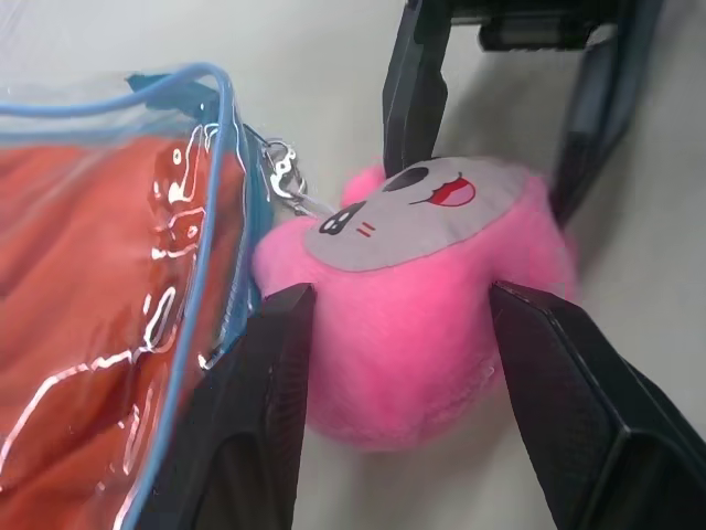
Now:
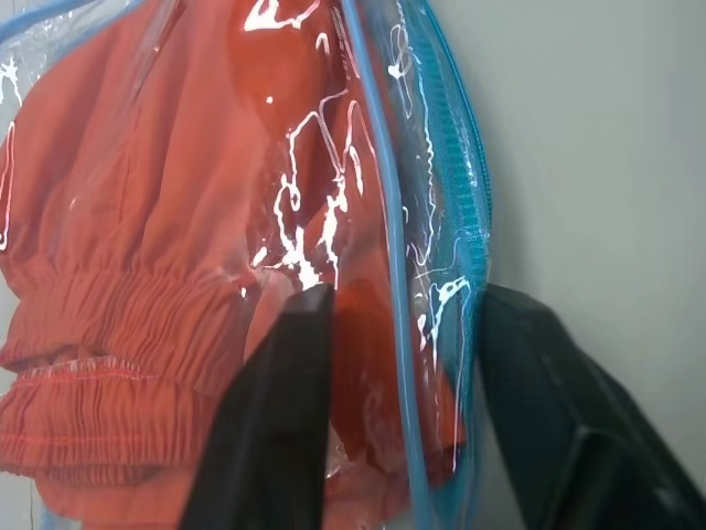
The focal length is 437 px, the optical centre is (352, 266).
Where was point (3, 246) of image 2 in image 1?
out of view
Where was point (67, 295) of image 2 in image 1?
out of view
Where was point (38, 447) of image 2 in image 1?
out of view
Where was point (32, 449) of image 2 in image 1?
out of view
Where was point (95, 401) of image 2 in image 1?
out of view
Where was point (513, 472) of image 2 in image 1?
on the gripper
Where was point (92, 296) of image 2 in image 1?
out of view
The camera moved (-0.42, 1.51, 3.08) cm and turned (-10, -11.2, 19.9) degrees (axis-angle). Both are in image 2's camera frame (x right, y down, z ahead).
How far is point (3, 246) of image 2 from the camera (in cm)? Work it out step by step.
In image 1: out of view, so can't triangulate
Depth by eye ~ 14.6 cm
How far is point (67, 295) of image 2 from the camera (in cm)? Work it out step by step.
In image 1: out of view, so can't triangulate
Depth by eye ~ 12.7 cm
